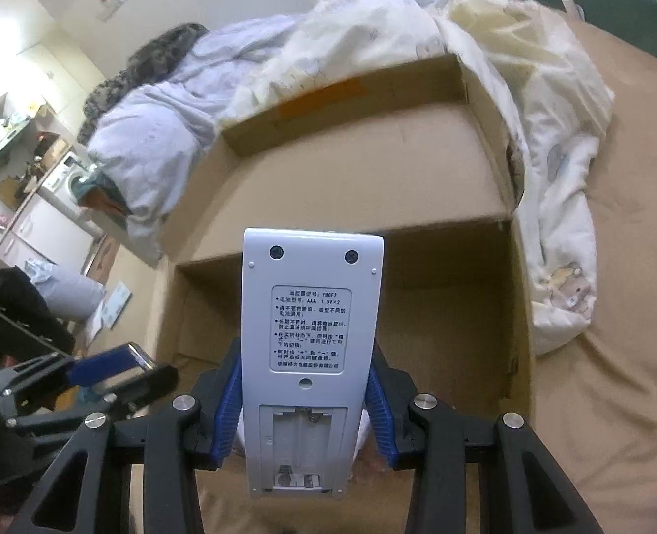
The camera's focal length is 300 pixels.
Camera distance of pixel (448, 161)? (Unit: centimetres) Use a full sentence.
From the lens, pixel (448, 161) is about 19.1 cm away.
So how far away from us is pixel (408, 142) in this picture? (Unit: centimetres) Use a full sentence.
Pixel (408, 142) has a depth from the camera of 22.5 cm.
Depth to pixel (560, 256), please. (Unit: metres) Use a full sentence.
From the viewpoint of this photo, pixel (560, 256) is 0.213 m away.
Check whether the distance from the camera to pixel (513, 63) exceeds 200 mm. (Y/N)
Y
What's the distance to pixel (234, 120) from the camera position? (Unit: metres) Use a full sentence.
The estimated depth of pixel (234, 120) from the camera is 0.371 m.
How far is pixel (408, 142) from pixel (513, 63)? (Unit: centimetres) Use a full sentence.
As the crow flies, pixel (408, 142) to pixel (513, 63) is 22.8 cm.
